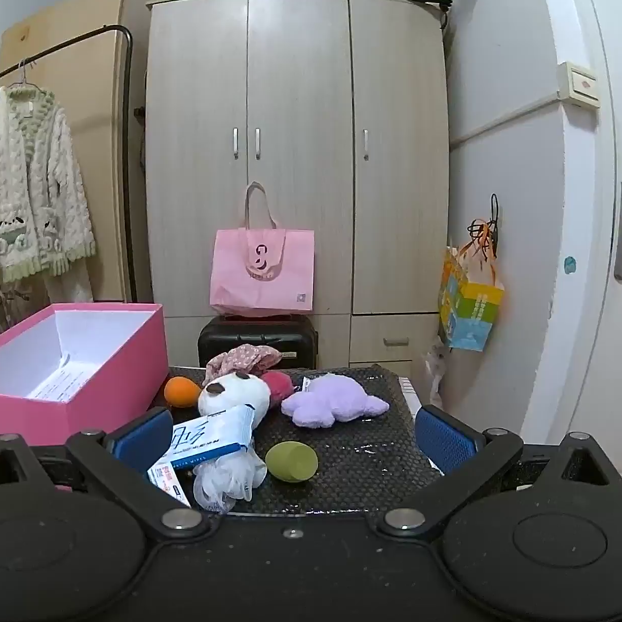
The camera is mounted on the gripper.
Which has fewer pixel columns between it and the image's left edge: the purple plush or the wipes pack?
A. the wipes pack B. the purple plush
A
To get rid of the part of the small carton at (169, 480) with a single half-width crop, which side should I cut away, left or right?
A. left B. right
A
Suppose the purple plush got nudged directly toward the orange sponge at (182, 389). Would it move to the left or right in the image?
A. left B. right
A
If a flashlight at the orange sponge at (182, 389) were aimed straight at the green sponge at (292, 460), which way across the photo would its beam point, left or right?
A. left B. right
B
For a narrow frame that holds only half the photo, left or right, which half should go in so the part of the small carton at (169, 480) is excluded?
A. right B. left
A
